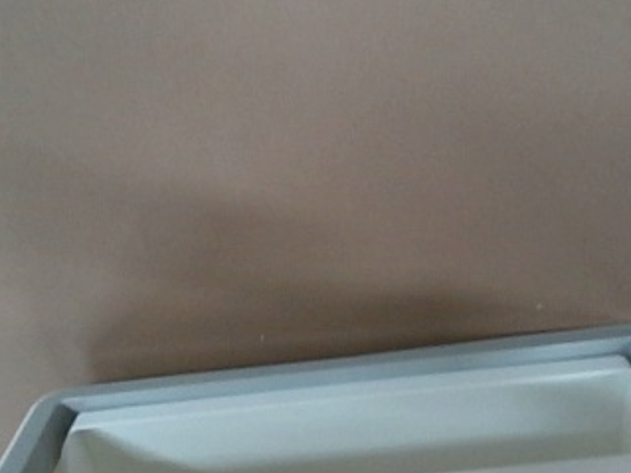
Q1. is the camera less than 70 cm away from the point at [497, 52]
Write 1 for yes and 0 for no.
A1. 1

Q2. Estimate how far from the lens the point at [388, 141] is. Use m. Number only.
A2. 0.311

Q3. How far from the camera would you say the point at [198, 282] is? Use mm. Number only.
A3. 342

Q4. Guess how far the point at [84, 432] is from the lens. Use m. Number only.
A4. 0.338

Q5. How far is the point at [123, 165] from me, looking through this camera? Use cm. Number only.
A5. 32.3

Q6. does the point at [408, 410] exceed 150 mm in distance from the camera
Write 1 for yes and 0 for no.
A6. 1

